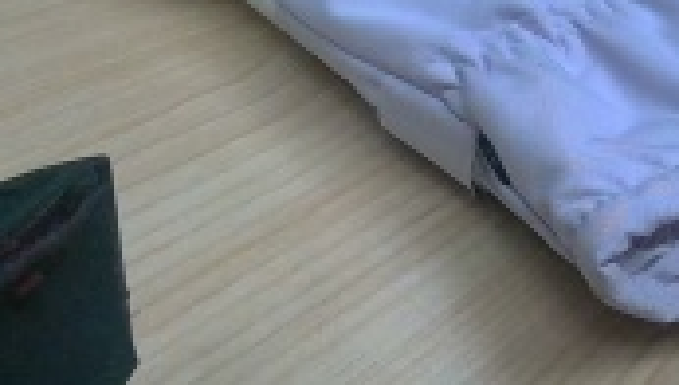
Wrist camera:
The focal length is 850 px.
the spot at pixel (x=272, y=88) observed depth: 20.9 cm.
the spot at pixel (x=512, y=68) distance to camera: 15.6 cm.
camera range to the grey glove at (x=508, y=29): 16.4 cm.
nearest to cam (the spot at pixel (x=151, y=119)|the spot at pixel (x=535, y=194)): The spot at pixel (x=535, y=194).
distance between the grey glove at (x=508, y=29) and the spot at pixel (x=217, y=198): 6.9 cm.
